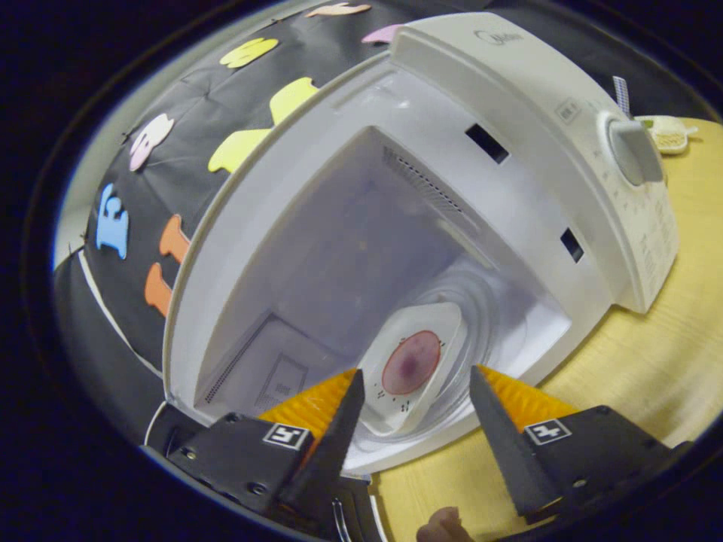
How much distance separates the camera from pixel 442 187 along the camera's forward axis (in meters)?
0.100

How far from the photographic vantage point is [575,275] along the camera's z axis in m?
0.099

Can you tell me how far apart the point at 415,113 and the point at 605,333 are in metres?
0.207

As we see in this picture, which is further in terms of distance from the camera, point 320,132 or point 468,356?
point 468,356

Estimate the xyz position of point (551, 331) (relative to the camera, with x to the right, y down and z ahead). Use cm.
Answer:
(12.5, 4.7, 12.0)

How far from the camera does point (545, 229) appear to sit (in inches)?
3.63

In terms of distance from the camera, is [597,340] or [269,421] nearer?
[269,421]

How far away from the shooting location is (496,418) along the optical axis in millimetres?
76

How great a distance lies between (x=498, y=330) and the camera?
165 mm

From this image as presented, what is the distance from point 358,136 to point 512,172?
69 millimetres

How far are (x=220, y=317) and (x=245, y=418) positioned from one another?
51 mm

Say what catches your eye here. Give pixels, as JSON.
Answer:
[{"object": "table", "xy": [705, 316]}]

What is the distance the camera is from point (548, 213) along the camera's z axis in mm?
89

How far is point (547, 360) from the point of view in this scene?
118 millimetres

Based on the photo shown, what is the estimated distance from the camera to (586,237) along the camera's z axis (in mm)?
90

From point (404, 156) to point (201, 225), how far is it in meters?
0.092

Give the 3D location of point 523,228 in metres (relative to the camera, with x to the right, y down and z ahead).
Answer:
(0.075, -0.024, 0.093)
